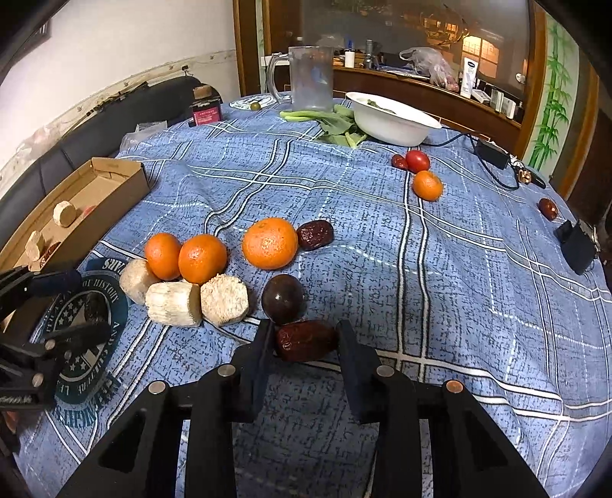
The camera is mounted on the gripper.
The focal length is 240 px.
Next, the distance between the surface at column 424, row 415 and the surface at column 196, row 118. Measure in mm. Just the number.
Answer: 507
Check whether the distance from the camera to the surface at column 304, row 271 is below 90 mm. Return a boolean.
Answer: False
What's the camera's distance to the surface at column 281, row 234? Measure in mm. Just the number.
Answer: 140
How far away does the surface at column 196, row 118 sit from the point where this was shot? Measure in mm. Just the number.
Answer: 355
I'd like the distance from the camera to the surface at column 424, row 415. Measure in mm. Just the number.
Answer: 61
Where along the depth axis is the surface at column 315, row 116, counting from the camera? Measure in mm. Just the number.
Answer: 348
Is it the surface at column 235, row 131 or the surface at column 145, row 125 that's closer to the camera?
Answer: surface at column 235, row 131
